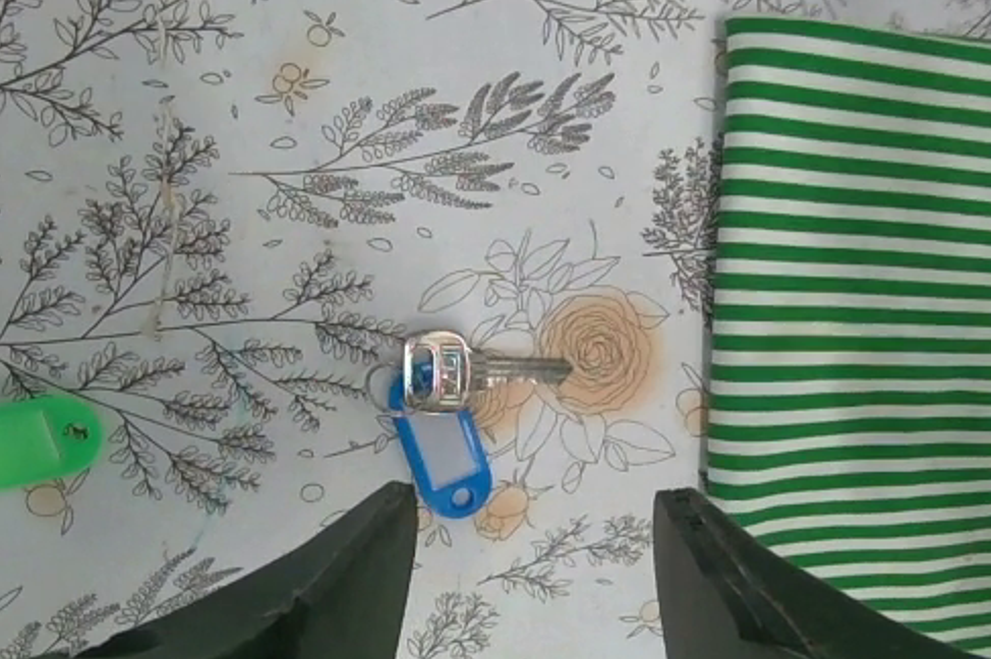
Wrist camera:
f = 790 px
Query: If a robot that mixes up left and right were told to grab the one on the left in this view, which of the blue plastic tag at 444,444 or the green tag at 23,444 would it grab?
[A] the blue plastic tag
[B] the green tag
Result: [A] the blue plastic tag
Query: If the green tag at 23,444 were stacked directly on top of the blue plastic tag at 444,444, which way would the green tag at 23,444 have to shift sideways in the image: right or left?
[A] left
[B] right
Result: [B] right
